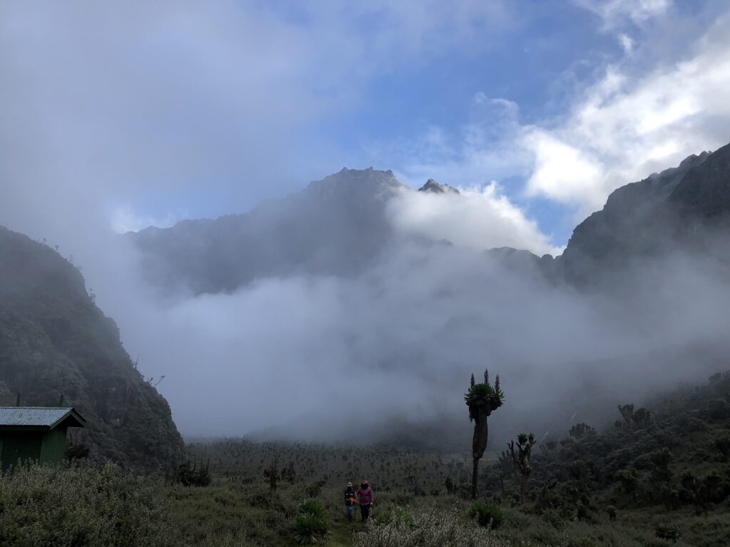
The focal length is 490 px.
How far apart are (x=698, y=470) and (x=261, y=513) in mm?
31943

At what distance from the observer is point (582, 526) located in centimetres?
1992

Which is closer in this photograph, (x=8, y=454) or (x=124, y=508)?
(x=124, y=508)

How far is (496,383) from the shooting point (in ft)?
113

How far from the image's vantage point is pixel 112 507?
10351 millimetres

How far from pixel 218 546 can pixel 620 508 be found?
1204 inches

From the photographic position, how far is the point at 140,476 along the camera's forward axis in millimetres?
13476

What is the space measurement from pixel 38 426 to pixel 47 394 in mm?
62001

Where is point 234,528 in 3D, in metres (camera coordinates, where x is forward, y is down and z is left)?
(14.86, 7.80, 4.00)

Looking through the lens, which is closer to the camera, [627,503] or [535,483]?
[627,503]

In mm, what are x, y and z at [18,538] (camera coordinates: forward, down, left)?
(7957, 4343, 5675)

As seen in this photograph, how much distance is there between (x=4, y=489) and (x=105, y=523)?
214 cm

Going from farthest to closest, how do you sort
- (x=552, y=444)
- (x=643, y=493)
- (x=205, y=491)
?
(x=552, y=444) > (x=643, y=493) > (x=205, y=491)

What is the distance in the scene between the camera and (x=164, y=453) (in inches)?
2933

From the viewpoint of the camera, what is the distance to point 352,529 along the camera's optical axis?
1774cm

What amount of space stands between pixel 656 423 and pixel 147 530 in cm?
5265

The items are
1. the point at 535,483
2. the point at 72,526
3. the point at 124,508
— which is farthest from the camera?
the point at 535,483

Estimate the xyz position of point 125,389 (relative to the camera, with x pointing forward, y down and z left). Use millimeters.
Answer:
(79763, 19133, 39289)

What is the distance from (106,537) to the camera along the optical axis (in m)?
8.74

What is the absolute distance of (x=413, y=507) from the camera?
2099 cm

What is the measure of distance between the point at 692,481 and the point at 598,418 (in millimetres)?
55311

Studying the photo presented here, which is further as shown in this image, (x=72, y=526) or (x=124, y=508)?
(x=124, y=508)

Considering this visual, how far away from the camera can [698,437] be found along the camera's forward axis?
40.2 m
